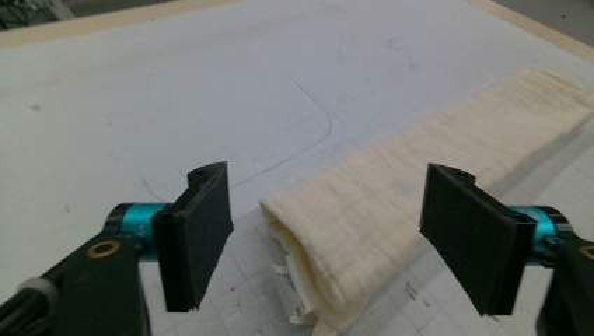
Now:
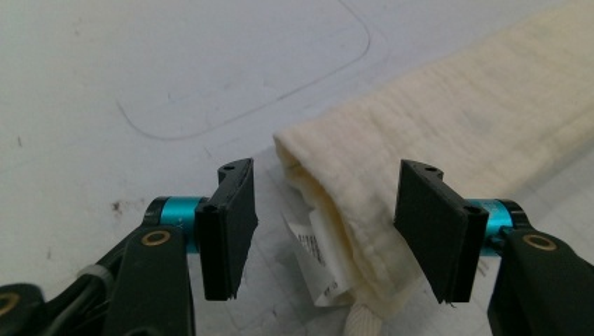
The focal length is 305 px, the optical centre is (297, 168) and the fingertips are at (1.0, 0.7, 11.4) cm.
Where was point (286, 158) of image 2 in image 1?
[268, 217]
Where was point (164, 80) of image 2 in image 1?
[176, 159]
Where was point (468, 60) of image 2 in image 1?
[398, 142]
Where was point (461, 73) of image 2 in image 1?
[393, 152]
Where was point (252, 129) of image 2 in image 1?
[243, 195]
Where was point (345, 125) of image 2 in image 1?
[309, 191]
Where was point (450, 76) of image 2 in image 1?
[385, 154]
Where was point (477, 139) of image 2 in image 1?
[403, 199]
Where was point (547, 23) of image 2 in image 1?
[454, 113]
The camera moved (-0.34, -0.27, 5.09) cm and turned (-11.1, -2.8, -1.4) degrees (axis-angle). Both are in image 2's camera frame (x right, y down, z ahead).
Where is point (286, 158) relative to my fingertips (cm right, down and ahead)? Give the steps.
Same point in image 1: (268, 217)
Lens distortion: small
Without the rotation = (268, 217) rotated by (11.1, 2.8, 1.4) degrees = (283, 157)
Shift in x = 283 - 286 = -3 px, too small to triangulate
Depth by eye ≈ 12.1 cm
Right of the camera = (x - centre x) × depth / focal length = (286 - 297) × 12.1 / 305 = -0.4 cm
Down from the camera = (y - centre y) × depth / focal length = (158 - 168) × 12.1 / 305 = -0.4 cm
From the fingertips = (right, down, depth) - fingertips = (-0.4, -0.4, 12.1) - (1.0, 0.7, 11.4) = (-1.4, -1.1, 0.7) cm
Between the fingers? maybe
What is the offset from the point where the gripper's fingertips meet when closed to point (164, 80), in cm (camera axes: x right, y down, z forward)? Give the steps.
Same point in image 1: (176, 159)
Lens distortion: small
Without the rotation = (176, 159) rotated by (11.1, 2.8, 1.4) degrees = (191, 97)
Shift in x = 191 - 164 = 27 px
Pixels from centre = 191 - 297 = -106 px
Depth = (focal length × move right - pixels from centre × move ahead) / shift = (305 × (-0.34) - (-106) × 5.09) / 27 = (-103.7 - (-539.54)) / 27 = 435.84 / 27 = 16.1 cm
Right of the camera = (x - centre x) × depth / focal length = (164 - 297) × 16.1 / 305 = -7.0 cm
Down from the camera = (y - centre y) × depth / focal length = (80 - 168) × 16.1 / 305 = -4.6 cm
From the fingertips = (right, down, depth) - fingertips = (-7.0, -4.6, 16.1) - (1.0, 0.7, 11.4) = (-8.0, -5.3, 4.7) cm
Between the fingers? no
